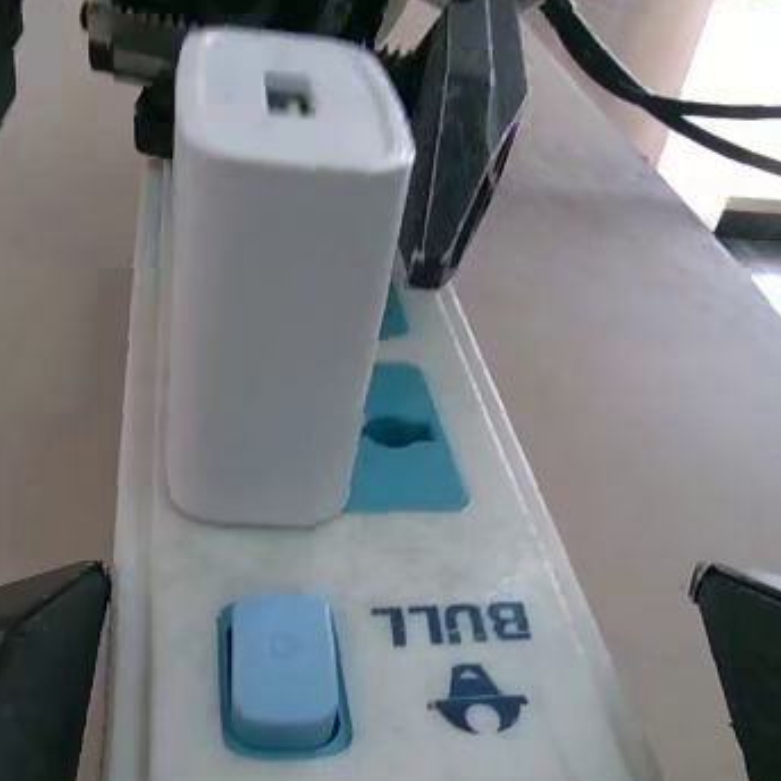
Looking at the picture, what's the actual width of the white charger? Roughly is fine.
2 cm
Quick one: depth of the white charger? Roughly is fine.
It's roughly 9 cm from the lens.
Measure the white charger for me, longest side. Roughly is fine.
6 cm or so.
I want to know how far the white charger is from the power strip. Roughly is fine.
About 5 cm, straight-line.
